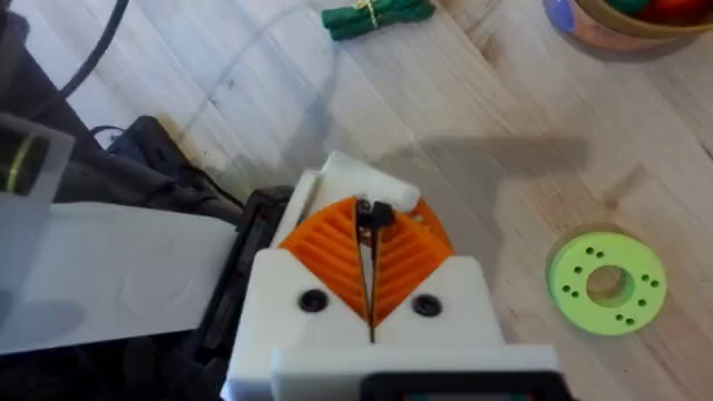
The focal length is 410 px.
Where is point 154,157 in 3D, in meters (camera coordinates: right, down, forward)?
(-0.211, -0.038, 0.415)

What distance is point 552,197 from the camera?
1.189 feet

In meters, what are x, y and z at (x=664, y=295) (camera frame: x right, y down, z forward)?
(0.251, 0.084, 0.337)

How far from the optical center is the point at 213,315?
21.0 centimetres

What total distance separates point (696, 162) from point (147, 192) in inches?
16.34

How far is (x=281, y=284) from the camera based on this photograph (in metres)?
0.144

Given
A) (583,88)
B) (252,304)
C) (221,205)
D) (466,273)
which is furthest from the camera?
(583,88)

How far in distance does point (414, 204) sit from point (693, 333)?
1.040 feet

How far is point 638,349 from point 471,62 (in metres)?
0.296

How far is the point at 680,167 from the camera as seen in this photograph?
342 mm

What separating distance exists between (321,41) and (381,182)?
0.731 feet

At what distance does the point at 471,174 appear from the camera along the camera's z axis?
1.222ft

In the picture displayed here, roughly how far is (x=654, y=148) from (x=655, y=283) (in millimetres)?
114

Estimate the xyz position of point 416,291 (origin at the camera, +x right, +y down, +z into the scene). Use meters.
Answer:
(0.020, 0.035, 0.147)

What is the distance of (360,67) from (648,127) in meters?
0.254

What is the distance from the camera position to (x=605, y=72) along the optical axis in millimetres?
345

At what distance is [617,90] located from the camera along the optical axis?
1.131ft

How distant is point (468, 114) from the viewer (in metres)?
0.368

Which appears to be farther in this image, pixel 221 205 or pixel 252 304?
pixel 221 205

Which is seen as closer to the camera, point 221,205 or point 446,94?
point 221,205

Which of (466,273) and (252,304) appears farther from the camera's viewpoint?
(466,273)

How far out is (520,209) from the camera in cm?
36.8

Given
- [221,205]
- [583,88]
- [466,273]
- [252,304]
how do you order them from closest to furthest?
[252,304] → [466,273] → [221,205] → [583,88]
